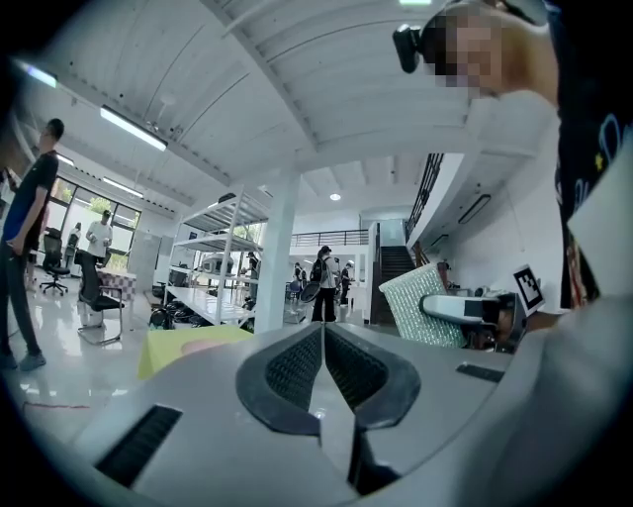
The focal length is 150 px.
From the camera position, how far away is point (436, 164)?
249.9 centimetres

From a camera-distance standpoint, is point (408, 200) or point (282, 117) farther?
point (408, 200)

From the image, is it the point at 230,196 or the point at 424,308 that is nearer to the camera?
the point at 424,308

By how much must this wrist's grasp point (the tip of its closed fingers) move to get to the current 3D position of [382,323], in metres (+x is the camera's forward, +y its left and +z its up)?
(2.785, -1.336, -1.493)

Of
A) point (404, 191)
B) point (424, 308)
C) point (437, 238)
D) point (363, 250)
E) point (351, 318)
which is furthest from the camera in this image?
point (363, 250)

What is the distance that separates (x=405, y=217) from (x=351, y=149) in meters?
6.49

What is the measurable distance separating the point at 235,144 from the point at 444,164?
11.258 feet

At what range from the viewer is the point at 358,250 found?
24.351ft

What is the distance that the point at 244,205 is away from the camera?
1691 millimetres

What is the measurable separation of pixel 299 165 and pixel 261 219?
38.48 inches

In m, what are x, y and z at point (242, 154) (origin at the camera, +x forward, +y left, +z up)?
(2.099, 1.290, 1.622)

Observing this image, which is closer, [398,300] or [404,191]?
[398,300]

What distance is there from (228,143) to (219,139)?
16.9cm

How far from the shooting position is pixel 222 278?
1.27 m

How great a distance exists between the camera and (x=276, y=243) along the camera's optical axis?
5.580 ft

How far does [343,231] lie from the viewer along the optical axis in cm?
762.5

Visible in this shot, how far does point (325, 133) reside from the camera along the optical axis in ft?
5.62

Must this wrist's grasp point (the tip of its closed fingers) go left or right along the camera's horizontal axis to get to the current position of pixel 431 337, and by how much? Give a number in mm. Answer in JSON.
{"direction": "right", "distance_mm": 132}

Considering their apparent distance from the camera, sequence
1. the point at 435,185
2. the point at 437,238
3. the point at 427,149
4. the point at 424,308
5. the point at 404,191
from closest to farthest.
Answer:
the point at 424,308 → the point at 427,149 → the point at 435,185 → the point at 437,238 → the point at 404,191

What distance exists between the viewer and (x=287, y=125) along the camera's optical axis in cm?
160.1

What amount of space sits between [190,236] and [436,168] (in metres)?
8.09

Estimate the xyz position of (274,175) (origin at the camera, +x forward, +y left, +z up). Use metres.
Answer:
(2.250, 0.741, 1.243)

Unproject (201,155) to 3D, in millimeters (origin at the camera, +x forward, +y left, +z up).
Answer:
(1987, 2114, 1707)

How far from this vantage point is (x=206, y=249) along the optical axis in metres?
2.31

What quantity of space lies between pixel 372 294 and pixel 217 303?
9.222 feet

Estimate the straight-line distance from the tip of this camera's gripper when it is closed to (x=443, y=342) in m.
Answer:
0.16

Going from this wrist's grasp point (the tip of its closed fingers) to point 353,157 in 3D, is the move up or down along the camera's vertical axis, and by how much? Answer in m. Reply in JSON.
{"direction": "up", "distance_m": 1.292}
